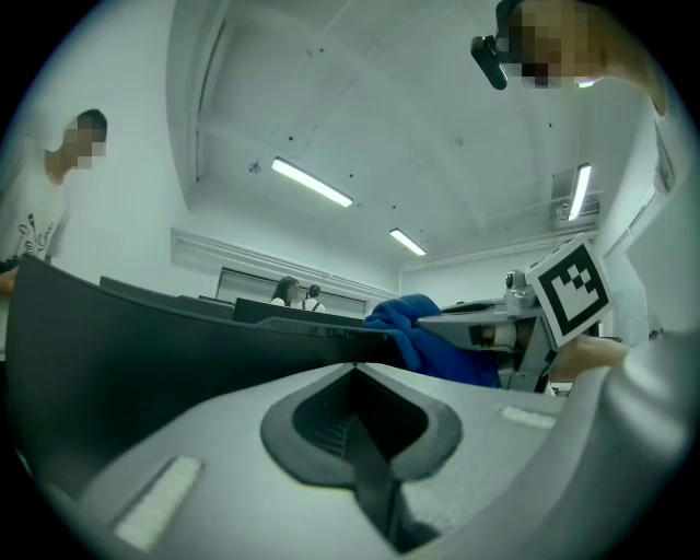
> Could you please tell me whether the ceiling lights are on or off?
Switched on
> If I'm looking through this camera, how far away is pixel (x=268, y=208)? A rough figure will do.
2.9 m
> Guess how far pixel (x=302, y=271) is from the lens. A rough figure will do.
3.0 m
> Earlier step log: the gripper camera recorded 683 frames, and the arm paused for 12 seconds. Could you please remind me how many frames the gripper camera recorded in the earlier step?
The gripper camera recorded 683 frames.
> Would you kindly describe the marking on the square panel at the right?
It has a blocky black-and-white pattern, like a fiducial marker, with a white border.
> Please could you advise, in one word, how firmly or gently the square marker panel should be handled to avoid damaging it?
Gently
